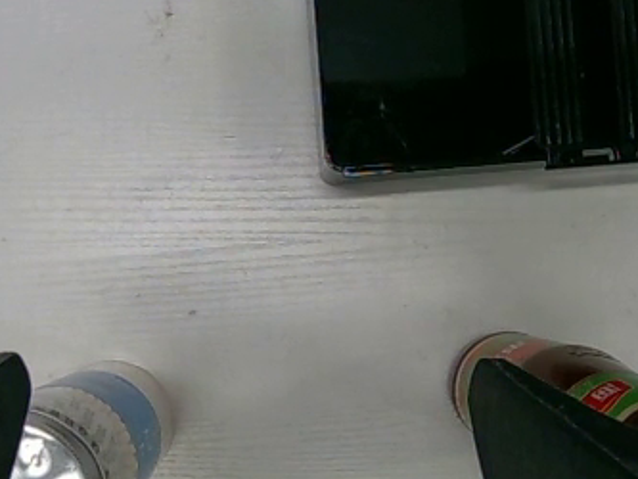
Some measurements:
Please find the distance between the silver-capped blue-labelled jar at pixel <98, 426> and the gripper's fingertips.
11.4 centimetres
